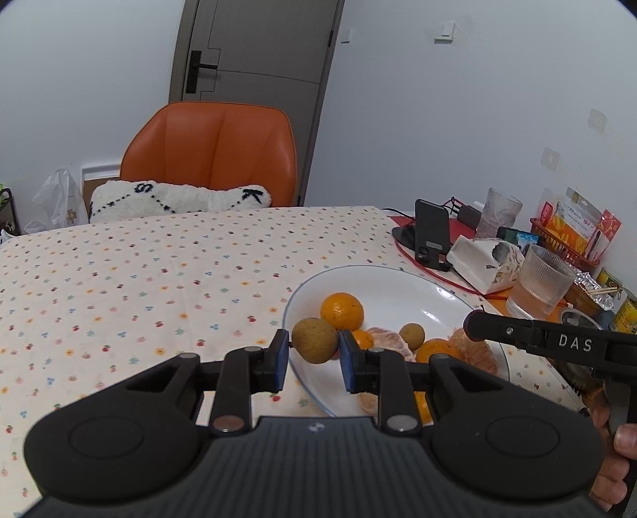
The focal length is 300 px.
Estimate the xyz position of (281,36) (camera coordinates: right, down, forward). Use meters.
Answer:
(-0.188, -1.248, 1.250)

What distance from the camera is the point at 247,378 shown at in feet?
0.27

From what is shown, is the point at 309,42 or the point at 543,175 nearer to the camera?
the point at 543,175

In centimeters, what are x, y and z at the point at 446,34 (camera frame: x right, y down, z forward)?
(48.1, -85.6, 76.5)

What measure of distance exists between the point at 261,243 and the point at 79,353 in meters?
0.27

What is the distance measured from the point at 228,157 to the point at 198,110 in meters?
0.17

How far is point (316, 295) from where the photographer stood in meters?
0.27

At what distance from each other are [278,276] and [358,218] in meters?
0.25

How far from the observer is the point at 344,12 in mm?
1251

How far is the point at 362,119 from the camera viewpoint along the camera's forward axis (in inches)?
51.58

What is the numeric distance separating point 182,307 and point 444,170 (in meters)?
0.99

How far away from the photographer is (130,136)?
3.986 ft

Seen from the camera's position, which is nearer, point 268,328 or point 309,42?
point 268,328

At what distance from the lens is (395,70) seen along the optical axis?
3.460 ft

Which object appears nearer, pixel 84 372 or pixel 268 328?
pixel 84 372

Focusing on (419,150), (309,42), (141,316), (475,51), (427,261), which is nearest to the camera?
(141,316)

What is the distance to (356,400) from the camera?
0.681 ft

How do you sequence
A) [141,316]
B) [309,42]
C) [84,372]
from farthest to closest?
[309,42], [141,316], [84,372]

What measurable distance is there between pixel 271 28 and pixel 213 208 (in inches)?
49.93

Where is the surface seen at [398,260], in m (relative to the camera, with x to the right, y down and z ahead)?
(0.121, -0.009, 0.425)

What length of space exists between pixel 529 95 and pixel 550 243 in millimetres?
460

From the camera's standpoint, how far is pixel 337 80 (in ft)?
4.68

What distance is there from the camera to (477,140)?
80.6 cm
